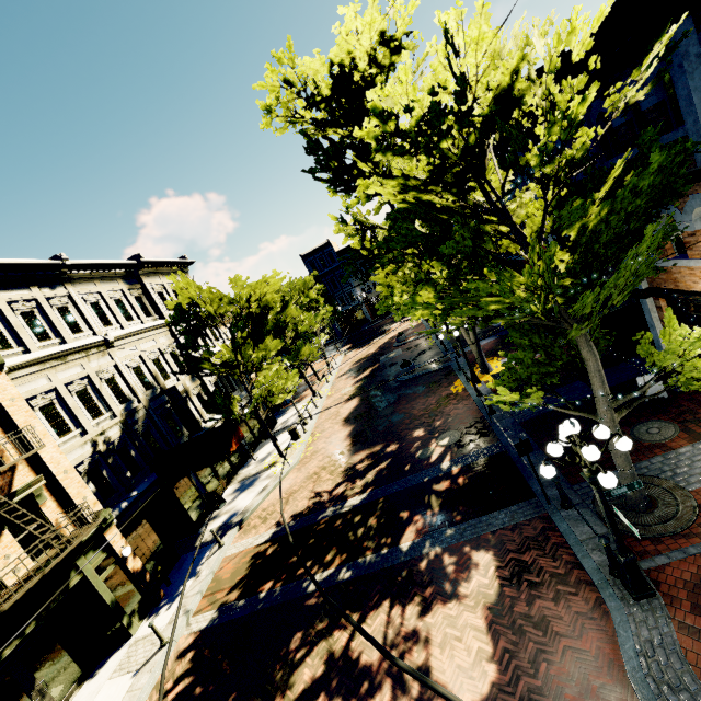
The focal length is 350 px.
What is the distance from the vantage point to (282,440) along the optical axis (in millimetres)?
23625

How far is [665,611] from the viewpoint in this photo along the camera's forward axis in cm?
599

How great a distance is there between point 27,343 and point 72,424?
11.7 feet

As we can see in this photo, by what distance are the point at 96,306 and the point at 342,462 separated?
48.0 ft

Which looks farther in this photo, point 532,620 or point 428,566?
point 428,566

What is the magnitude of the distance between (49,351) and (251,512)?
1088 cm

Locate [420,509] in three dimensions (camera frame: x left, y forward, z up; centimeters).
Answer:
(-225, 1134, -515)

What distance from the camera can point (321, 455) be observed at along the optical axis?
18.9 m

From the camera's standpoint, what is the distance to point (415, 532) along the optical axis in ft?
34.5

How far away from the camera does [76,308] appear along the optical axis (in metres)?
16.5

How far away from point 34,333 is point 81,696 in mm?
12641

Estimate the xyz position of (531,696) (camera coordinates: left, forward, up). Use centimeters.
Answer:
(-306, 592, -584)

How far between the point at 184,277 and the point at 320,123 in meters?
9.34

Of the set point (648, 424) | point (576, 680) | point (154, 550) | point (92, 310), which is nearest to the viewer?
point (576, 680)

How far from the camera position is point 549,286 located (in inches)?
229

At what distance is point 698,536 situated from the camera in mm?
6816

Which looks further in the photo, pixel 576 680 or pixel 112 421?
pixel 112 421

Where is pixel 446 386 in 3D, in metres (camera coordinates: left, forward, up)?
(-5.29, 19.34, -1.96)

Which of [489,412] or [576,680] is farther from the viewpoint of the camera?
[489,412]

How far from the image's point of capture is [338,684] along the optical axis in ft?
24.9

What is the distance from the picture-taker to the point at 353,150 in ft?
44.2

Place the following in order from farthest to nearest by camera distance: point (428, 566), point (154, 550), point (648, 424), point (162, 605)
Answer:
point (154, 550) > point (162, 605) > point (648, 424) > point (428, 566)

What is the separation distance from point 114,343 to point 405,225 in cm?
1714
